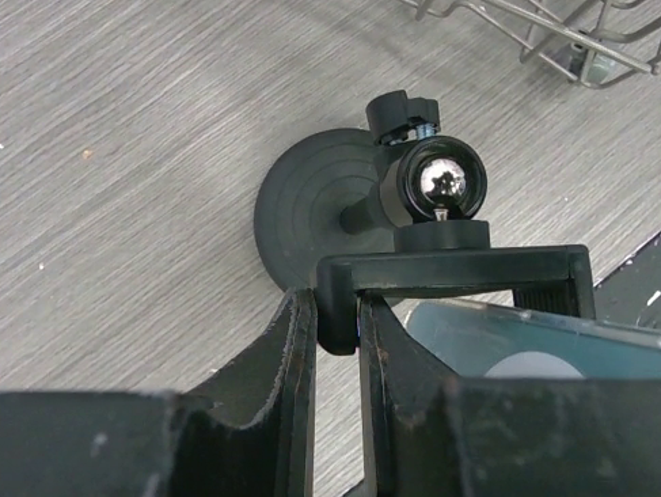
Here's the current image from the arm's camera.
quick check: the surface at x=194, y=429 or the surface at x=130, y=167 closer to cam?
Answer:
The surface at x=194, y=429
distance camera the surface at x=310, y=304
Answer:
12.8 centimetres
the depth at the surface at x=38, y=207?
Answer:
30.9 centimetres
